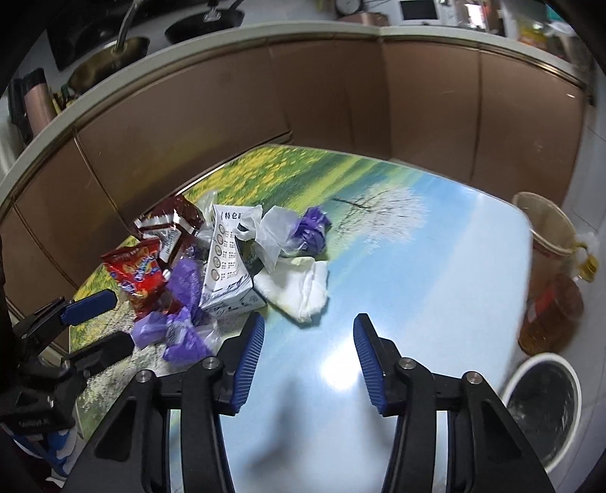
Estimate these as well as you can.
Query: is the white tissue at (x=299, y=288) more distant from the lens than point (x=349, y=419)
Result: Yes.
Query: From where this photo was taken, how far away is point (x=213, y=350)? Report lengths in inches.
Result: It's 7.2 in away.
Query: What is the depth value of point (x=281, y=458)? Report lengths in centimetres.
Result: That's 11.5 cm.
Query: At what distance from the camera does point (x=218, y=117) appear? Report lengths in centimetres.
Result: Approximately 50.6 cm.
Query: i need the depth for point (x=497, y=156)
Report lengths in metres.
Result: Its depth is about 0.643 m.
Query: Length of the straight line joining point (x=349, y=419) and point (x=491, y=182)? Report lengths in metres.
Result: Close to 1.065 m.
